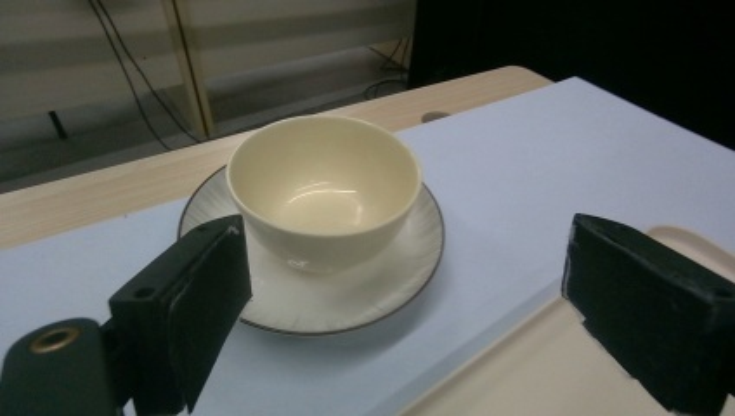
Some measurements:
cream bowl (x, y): (325, 189)
